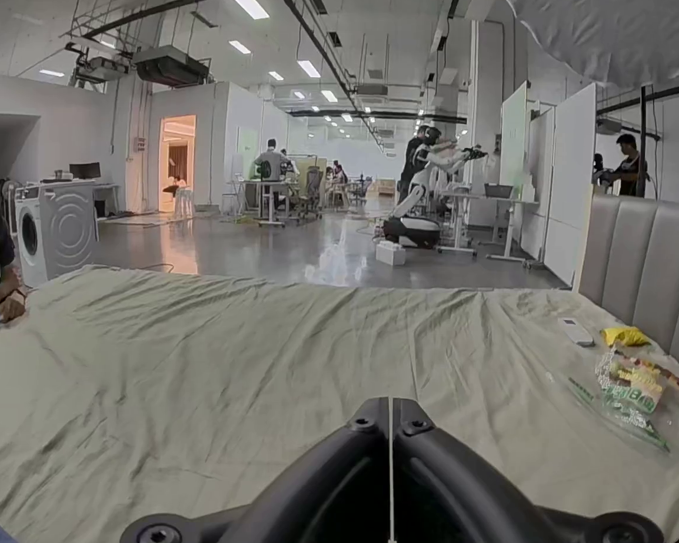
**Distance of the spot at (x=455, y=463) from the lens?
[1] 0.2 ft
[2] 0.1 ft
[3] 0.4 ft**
[1]

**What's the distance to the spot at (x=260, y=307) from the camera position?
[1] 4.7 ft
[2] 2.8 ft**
[2]

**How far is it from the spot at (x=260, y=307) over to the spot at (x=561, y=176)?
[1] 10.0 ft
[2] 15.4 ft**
[1]

